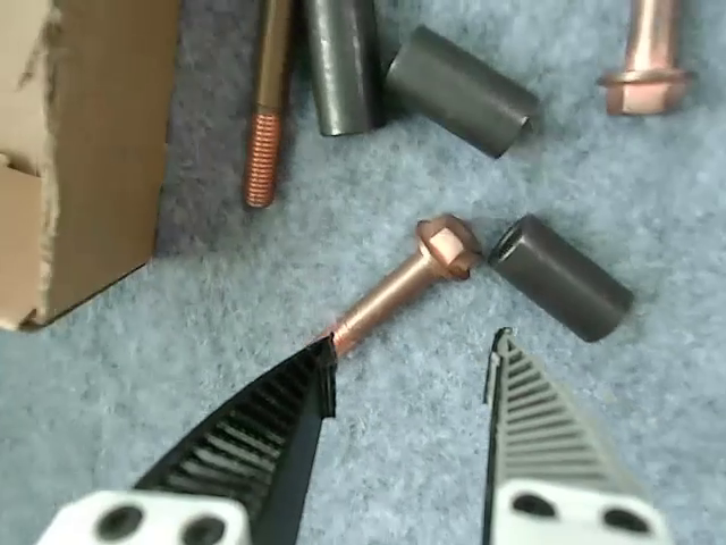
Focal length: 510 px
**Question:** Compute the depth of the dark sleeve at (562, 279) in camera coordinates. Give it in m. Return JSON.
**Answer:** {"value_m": 0.129}

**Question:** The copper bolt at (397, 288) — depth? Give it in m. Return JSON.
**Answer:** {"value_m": 0.145}

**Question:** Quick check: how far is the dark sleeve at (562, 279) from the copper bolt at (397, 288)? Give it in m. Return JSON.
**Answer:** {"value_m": 0.044}

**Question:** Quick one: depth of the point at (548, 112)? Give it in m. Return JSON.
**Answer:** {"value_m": 0.130}

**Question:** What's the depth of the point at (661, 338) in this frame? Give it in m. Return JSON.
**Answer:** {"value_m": 0.143}

